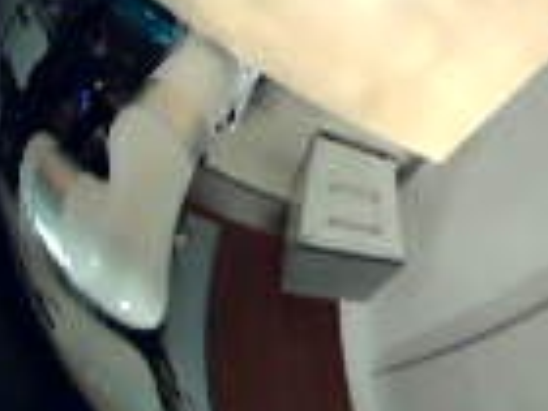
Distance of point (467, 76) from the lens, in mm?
About 276 millimetres.
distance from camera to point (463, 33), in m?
About 0.236 metres.
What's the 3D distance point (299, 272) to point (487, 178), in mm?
About 811 millimetres.
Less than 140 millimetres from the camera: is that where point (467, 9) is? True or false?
False.
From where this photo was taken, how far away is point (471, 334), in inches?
About 32.9 inches.
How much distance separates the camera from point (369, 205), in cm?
About 120.8 centimetres.
